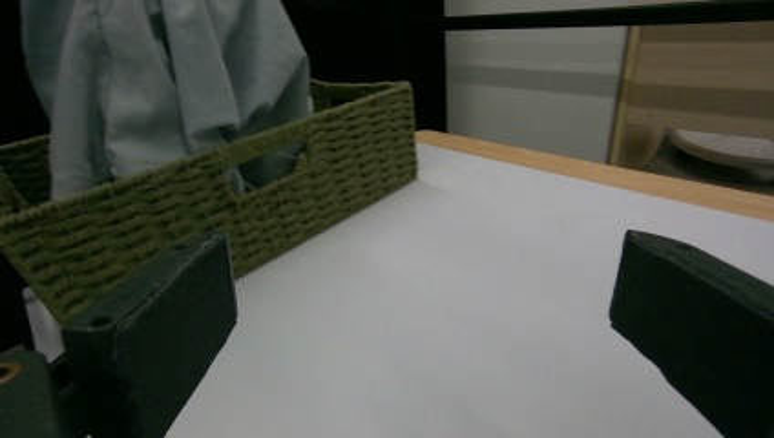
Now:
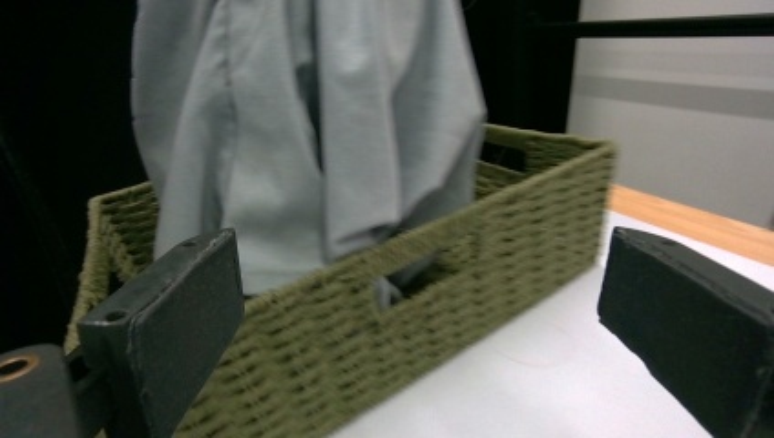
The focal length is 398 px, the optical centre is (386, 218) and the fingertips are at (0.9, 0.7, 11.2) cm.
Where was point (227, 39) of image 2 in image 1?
out of view
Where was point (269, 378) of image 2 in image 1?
[152, 239]
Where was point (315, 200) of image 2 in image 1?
[174, 107]
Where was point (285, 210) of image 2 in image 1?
[154, 116]
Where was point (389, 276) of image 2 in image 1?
[240, 168]
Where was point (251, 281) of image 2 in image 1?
[132, 167]
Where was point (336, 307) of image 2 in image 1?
[200, 187]
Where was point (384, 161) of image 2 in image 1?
[219, 77]
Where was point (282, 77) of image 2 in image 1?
[140, 21]
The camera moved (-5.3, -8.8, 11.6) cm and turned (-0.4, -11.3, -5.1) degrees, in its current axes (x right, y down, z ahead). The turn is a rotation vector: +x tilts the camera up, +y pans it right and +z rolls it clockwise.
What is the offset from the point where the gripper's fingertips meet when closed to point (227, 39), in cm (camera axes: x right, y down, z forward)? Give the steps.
Match in image 1: out of view, so can't triangulate
Depth ≈ 19.6 cm
Right of the camera = (x − centre x) × depth ÷ focal length = (227 − 386) × 19.6 ÷ 398 = -7.8 cm
Down from the camera = (y − centre y) × depth ÷ focal length = (39 − 218) × 19.6 ÷ 398 = -8.8 cm
From the fingertips = (right, down, depth) − fingertips = (-7.8, -8.8, 19.6) − (0.9, 0.7, 11.2) = (-8.7, -9.5, 8.4) cm
If I closed now, would that point be between the fingertips? no
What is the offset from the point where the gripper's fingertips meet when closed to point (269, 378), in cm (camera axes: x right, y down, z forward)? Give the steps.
Match in image 1: (152, 239)
Lens distortion: small
With the camera's turn undone = (152, 239) rotated by (0.4, 11.3, 5.1) degrees = (247, 219)
Disparity in y = 219 − 378 = -159 px
Pixels from centre = 219 − 218 = 1 px
Depth = (focal length × move down − pixels from centre × move ahead) ÷ disparity = (398 × (-8.8) − 1 × 11.6) ÷ (-159) = (-3502.4 − 11.6) ÷ (-159) = -3514 ÷ (-159) = 22.1 cm
Right of the camera = (x − centre x) × depth ÷ focal length = (269 − 386) × 22.1 ÷ 398 = -6.5 cm
Down from the camera = (y − centre y) × depth ÷ focal length = (378 − 218) × 22.1 ÷ 398 = 8.9 cm
From the fingertips = (right, down, depth) − fingertips = (-6.5, 8.9, 22.1) − (0.9, 0.7, 11.2) = (-7.4, 8.2, 10.9) cm
If I closed now, would that point be between the fingertips? no
